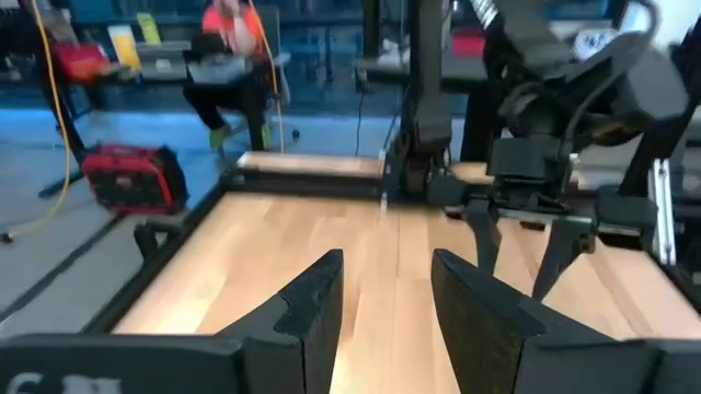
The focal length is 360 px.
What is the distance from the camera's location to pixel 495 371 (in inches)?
2.65

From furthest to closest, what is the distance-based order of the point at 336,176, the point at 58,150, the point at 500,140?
the point at 58,150
the point at 336,176
the point at 500,140

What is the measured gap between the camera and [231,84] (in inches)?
69.83

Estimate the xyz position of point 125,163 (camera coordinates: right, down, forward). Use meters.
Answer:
(-1.257, -0.202, 1.936)

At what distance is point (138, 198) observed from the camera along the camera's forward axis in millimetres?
2063

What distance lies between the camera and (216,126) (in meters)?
2.695

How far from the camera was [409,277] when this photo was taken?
0.494 m

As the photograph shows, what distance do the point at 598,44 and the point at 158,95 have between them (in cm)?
386.6

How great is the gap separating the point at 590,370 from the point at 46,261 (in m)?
2.379

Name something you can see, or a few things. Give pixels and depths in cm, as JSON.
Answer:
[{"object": "table", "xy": [390, 296], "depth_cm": 46.6}]

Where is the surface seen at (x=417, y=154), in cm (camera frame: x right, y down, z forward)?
(10.7, -7.6, 59.6)

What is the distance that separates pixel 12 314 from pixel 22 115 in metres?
2.963

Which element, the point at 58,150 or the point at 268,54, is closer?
the point at 268,54

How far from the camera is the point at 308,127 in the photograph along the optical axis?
10.618 ft

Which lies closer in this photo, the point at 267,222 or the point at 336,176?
the point at 267,222

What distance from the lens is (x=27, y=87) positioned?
1.863 meters

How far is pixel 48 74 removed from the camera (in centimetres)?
178.2

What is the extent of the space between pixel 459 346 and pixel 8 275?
236.6cm
